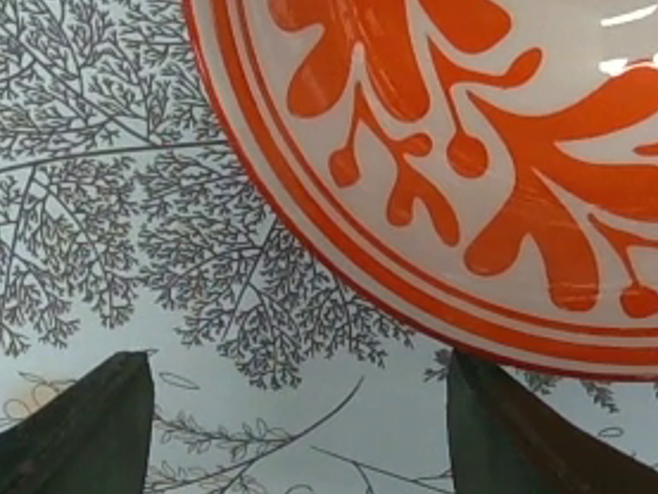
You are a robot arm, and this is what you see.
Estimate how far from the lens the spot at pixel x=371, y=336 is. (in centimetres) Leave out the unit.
19.9
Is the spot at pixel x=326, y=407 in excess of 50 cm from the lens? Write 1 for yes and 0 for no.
0
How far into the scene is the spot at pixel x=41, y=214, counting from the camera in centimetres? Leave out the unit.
19.6
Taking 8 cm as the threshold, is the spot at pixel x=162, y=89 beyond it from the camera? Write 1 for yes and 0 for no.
1
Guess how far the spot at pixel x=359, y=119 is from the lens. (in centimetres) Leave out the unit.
14.0
